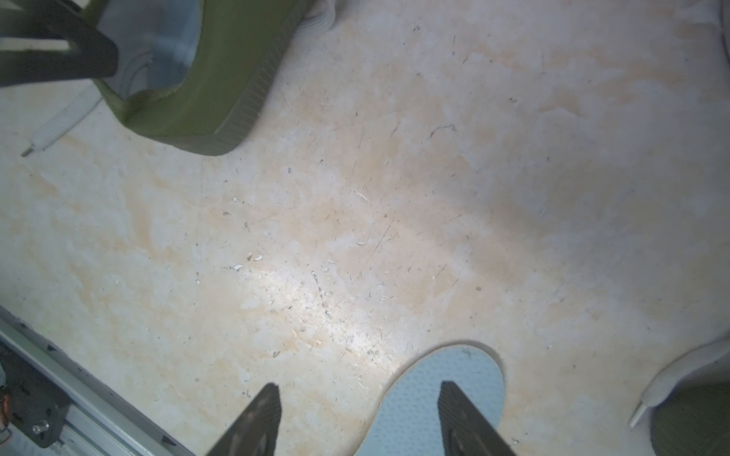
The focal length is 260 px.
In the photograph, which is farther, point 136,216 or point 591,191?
point 136,216

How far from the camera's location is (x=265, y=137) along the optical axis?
0.192 metres

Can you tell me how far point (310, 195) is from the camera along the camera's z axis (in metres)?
0.192

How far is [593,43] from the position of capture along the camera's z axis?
0.146 meters

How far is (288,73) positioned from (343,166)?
7.3cm

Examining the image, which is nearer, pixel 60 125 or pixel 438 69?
pixel 438 69

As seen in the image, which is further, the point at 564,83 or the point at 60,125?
the point at 60,125

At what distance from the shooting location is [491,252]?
17.4 centimetres

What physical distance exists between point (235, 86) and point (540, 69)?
184mm

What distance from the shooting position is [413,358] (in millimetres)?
197

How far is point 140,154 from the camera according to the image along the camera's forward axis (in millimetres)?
216

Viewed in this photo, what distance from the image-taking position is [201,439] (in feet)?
0.828

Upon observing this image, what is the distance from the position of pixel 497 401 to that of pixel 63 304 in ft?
1.363

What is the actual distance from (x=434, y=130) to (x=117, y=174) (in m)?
0.268

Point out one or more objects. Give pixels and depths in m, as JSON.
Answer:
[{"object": "shoe", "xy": [221, 79], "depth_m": 0.147}, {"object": "table", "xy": [356, 197], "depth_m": 0.186}, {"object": "insole", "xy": [415, 398], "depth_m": 0.196}]

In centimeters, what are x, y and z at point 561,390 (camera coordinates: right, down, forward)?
(14.0, 9.8, 17.8)

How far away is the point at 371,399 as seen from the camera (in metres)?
0.209

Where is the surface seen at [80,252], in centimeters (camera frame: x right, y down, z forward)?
(-27.1, 1.2, 24.6)
